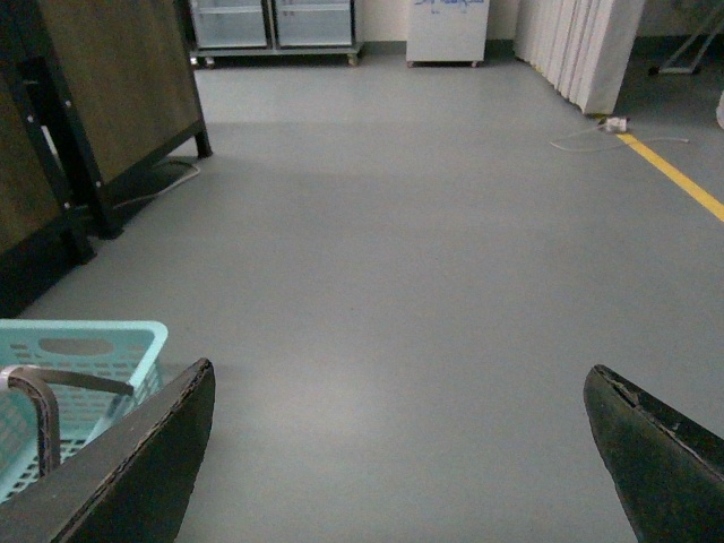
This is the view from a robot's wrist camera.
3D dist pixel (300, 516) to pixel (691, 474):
60.8 centimetres.
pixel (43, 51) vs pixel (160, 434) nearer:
Pixel (160, 434).
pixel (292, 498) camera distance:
61.1 centimetres.
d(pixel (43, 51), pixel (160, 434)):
121.8 centimetres.
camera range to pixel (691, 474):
7.1 centimetres.
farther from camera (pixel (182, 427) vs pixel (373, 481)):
Pixel (373, 481).
